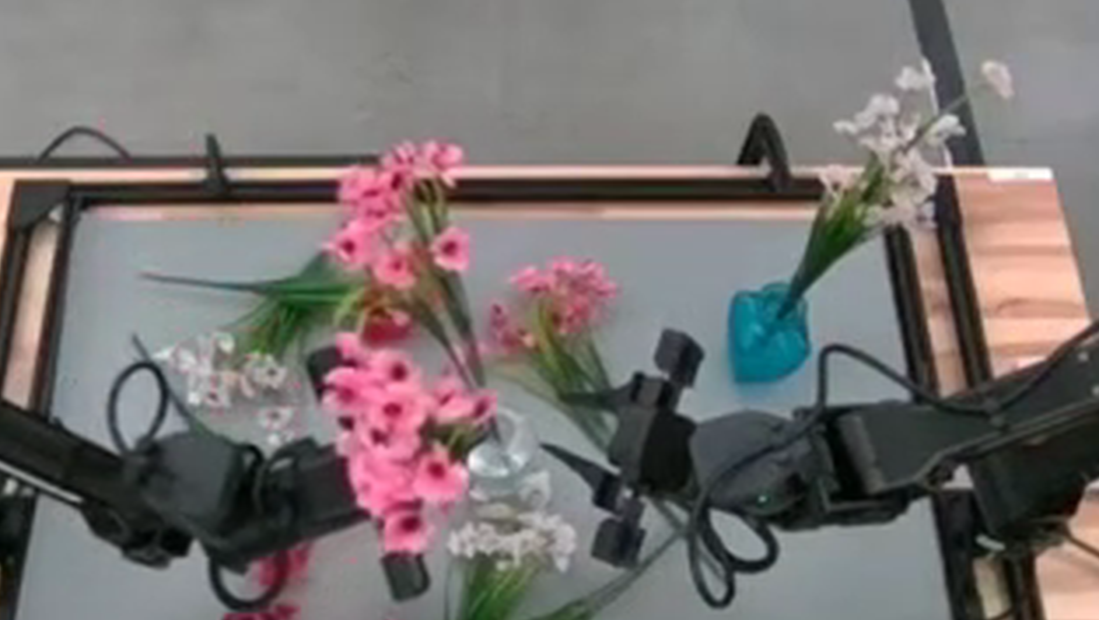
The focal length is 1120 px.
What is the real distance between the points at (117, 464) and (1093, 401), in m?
0.638
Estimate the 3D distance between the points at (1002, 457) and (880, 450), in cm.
20.4
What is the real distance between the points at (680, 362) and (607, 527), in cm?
13.4
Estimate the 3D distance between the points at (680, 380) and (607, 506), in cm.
11.0
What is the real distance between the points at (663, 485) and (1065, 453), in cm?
32.7
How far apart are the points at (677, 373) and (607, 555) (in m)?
0.145
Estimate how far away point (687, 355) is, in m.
0.839
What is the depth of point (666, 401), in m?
0.855
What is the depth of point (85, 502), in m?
0.760
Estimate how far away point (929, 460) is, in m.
0.738
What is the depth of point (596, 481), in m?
0.841
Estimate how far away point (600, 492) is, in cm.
83.7
